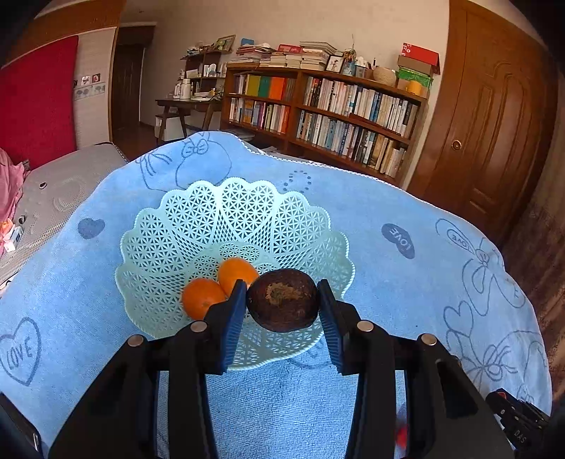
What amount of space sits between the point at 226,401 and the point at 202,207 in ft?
0.692

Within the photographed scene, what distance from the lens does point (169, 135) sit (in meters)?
2.499

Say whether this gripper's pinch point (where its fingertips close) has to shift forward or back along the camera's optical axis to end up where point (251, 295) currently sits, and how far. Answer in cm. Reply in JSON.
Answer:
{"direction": "back", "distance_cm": 2.3}

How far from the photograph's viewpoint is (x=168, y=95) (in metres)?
2.286

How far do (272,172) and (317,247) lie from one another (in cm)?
22.4

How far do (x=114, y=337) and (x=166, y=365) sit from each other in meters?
0.140

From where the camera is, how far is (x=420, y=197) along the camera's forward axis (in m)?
1.204

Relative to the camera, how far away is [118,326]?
143mm

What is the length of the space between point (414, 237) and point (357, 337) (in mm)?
347

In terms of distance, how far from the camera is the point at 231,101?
5.629 ft

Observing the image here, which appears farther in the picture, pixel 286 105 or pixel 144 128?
pixel 144 128

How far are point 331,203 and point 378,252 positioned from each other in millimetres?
121

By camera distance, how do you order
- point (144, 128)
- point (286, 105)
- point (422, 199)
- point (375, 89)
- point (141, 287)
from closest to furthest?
point (141, 287) < point (375, 89) < point (422, 199) < point (286, 105) < point (144, 128)

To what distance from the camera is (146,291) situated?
0.161 metres

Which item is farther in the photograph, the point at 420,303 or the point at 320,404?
the point at 420,303

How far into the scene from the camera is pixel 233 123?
1711 mm

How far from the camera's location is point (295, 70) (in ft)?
3.813

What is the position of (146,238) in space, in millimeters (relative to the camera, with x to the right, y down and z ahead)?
(-138, 7, 193)

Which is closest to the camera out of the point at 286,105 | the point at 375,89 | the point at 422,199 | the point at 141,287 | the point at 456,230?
the point at 141,287

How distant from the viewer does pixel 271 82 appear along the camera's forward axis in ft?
4.669

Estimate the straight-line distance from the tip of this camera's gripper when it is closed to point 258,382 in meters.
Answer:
0.089

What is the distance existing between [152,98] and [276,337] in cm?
473.7

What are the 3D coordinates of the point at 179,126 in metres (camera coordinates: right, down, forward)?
(-1.396, -1.459, 2.541)

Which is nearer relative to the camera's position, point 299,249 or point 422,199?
point 299,249

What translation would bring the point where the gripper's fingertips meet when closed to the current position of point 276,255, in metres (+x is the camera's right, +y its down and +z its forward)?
(-0.004, -0.008, 0.122)

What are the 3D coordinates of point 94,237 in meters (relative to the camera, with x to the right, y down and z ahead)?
(-0.200, 0.006, 0.170)

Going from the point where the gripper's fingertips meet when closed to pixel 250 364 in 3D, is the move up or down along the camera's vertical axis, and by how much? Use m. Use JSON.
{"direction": "down", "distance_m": 0.048}
